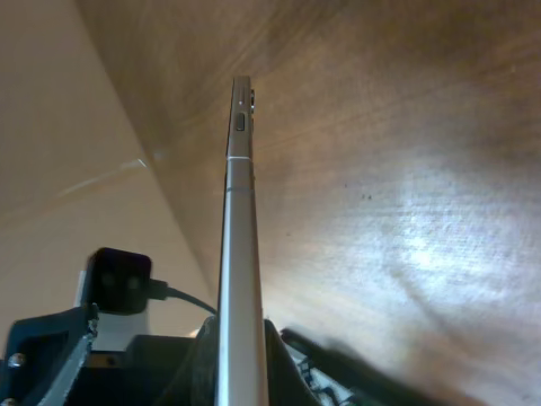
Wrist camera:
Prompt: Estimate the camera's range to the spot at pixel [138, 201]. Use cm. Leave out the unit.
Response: 80.9

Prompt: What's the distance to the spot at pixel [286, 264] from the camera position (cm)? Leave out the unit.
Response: 43.2

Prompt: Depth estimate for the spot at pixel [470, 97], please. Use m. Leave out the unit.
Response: 0.180

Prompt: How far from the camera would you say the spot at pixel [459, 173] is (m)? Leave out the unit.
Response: 0.202

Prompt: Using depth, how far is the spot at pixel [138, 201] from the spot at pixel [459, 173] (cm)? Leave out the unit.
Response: 72.8

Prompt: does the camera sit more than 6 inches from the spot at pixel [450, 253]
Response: yes

